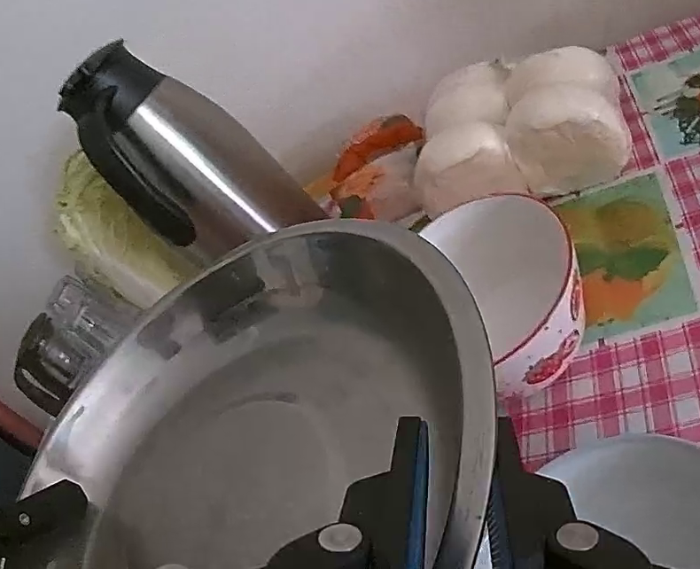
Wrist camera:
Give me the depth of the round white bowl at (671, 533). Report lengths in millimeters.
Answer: 161 mm
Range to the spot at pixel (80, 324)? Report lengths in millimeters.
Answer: 621 mm
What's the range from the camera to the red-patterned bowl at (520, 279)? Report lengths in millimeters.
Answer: 284 mm
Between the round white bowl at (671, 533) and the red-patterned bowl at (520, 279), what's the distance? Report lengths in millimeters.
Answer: 158 mm
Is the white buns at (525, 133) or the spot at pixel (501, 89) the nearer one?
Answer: The white buns at (525, 133)
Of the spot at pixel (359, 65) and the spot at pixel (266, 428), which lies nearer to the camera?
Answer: The spot at pixel (266, 428)
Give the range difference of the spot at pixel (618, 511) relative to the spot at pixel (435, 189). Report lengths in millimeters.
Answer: -170 mm
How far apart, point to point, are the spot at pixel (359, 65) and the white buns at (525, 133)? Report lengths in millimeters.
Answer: 269 mm
